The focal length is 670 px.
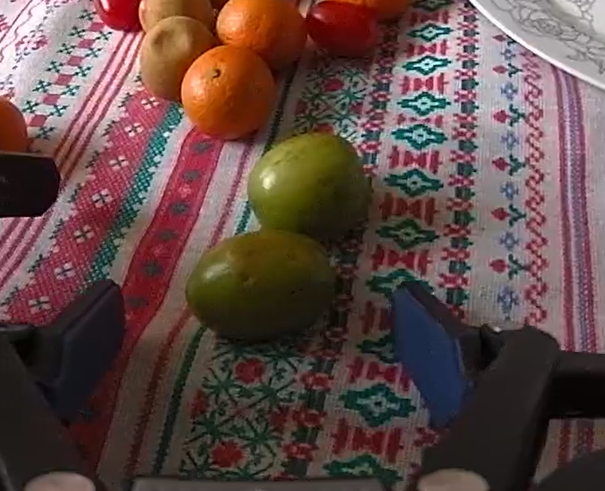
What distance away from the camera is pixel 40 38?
0.255 meters

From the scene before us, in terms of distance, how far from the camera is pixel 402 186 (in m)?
0.195

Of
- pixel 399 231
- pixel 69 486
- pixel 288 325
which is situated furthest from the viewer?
pixel 399 231

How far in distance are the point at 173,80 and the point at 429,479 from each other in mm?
181

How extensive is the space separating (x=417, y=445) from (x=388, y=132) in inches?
3.93

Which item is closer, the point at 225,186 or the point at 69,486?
the point at 69,486

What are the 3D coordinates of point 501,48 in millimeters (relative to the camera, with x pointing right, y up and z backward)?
(71, 67, -221)

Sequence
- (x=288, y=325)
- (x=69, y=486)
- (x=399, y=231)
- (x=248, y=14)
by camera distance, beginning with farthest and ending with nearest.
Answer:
(x=248, y=14) → (x=399, y=231) → (x=288, y=325) → (x=69, y=486)

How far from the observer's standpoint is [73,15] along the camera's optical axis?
263mm

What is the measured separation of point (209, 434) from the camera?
0.516 feet

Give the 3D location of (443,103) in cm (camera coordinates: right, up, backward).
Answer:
(4.7, 4.6, -21.4)

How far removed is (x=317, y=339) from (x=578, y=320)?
0.068m

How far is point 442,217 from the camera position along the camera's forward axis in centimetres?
18.8

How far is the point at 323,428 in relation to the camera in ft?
0.509

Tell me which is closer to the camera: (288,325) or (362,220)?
(288,325)

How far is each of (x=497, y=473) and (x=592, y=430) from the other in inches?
3.31

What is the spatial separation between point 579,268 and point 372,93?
92 millimetres

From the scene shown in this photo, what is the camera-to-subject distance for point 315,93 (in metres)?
0.225

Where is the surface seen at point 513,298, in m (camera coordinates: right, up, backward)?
(0.055, -0.015, -0.169)

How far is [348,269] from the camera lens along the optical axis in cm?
18.1

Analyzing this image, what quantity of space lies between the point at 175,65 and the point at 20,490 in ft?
0.580

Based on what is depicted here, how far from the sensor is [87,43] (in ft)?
0.839

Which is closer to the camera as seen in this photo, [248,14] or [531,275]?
[531,275]
